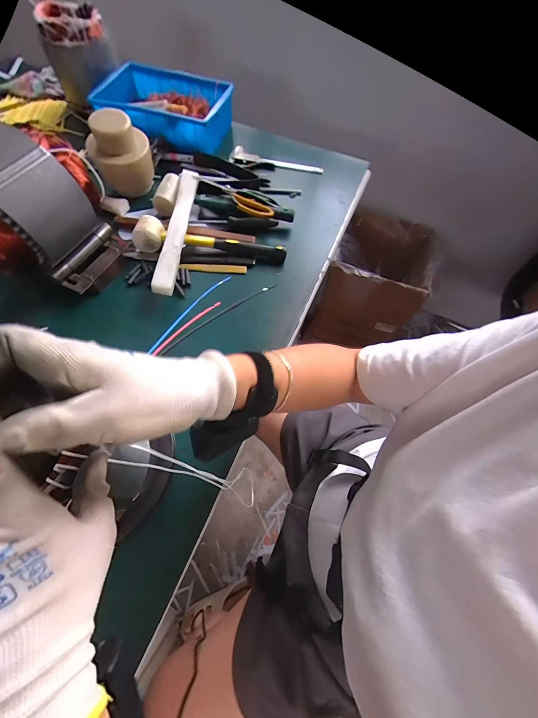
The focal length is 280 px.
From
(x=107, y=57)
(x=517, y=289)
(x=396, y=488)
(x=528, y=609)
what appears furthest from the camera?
(x=517, y=289)

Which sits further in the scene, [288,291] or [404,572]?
[288,291]

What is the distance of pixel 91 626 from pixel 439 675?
8.40 inches

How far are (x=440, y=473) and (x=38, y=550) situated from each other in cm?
27.7

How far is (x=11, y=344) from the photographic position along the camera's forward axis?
0.15 meters

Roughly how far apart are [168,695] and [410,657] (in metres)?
0.55

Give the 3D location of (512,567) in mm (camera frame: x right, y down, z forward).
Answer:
(137, 117, 156)

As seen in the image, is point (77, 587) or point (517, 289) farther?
point (517, 289)

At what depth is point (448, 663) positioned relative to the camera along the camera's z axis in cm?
16.8

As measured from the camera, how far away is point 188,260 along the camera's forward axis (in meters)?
0.54

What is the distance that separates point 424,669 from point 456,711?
0.070 feet

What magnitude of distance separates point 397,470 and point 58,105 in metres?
1.16

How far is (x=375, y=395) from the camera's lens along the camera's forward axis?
310mm

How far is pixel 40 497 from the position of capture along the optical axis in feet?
0.53

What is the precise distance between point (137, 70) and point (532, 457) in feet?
3.67

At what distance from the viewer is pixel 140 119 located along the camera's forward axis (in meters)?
0.68

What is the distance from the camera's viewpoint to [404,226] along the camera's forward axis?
1.17m

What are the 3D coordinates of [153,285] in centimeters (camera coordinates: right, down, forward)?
(-18.7, -11.8, 44.9)

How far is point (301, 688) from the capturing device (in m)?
0.40

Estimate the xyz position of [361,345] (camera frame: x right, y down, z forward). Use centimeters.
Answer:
(41.3, -6.1, 123.2)

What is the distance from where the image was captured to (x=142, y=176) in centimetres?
57.2

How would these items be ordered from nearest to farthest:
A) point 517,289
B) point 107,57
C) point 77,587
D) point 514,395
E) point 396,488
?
point 77,587 < point 514,395 < point 396,488 < point 107,57 < point 517,289

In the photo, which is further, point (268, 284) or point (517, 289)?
point (517, 289)
